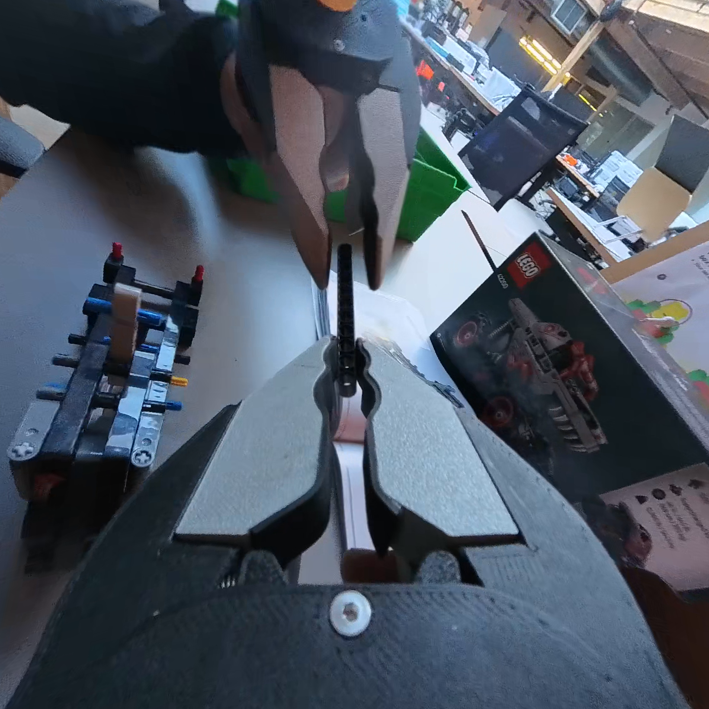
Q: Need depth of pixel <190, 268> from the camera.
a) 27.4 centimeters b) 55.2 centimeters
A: a
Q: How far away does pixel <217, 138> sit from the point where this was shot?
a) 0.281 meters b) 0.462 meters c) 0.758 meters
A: a
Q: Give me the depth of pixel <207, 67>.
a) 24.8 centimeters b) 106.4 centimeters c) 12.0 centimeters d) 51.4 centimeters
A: a
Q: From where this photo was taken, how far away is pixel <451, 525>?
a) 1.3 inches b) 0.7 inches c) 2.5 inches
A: c
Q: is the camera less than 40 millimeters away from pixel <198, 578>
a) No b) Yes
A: a
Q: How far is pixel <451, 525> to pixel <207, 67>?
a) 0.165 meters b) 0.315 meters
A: b
